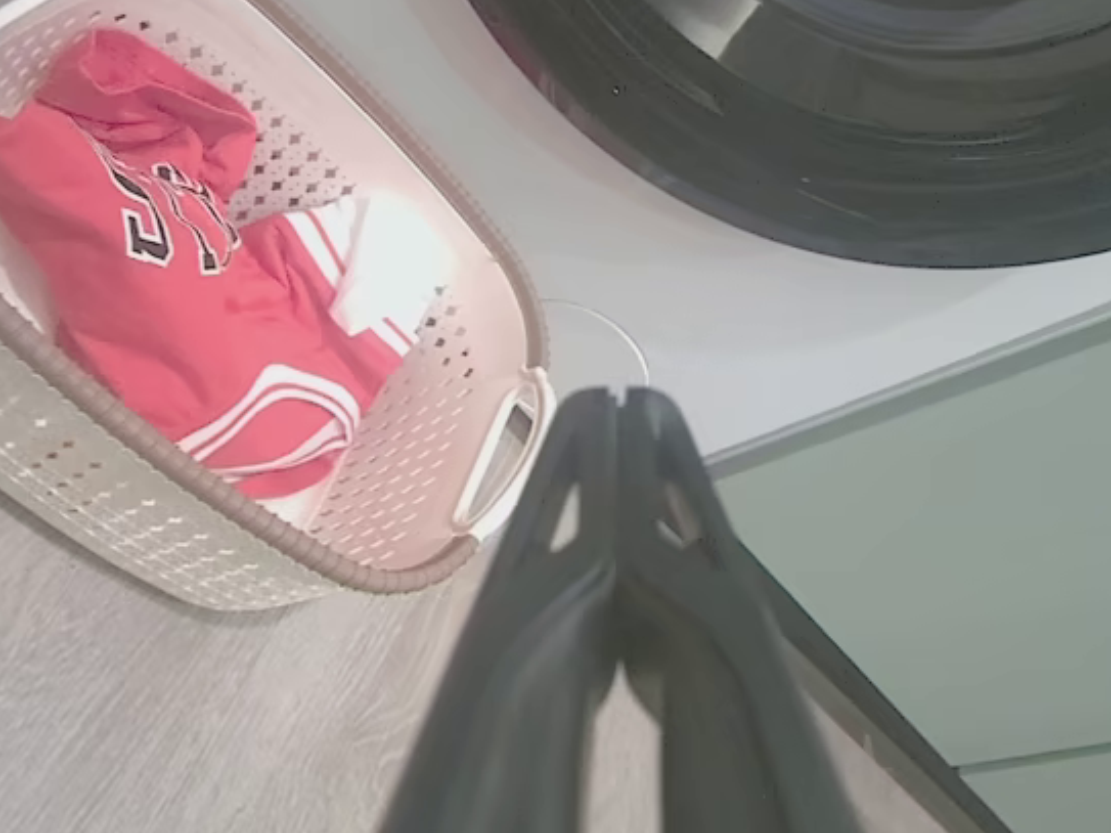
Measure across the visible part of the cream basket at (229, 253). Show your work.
Physical size: about 26.7 cm
Edge pixels: (15, 498), (369, 93)
Size in pixels = sqrt((369 - 15)^2 + (498 - 93)^2) = 538 px
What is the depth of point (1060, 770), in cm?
91.5
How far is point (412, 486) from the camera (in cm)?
54.8
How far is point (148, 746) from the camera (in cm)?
48.4
